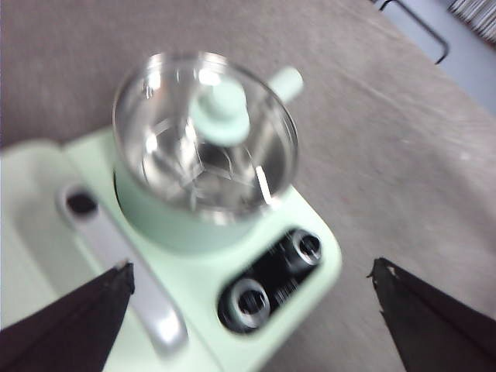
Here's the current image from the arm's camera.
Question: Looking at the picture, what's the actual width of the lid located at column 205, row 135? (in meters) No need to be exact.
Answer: Around 0.15 m.

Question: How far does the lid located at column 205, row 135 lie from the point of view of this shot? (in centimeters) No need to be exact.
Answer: Around 27 cm.

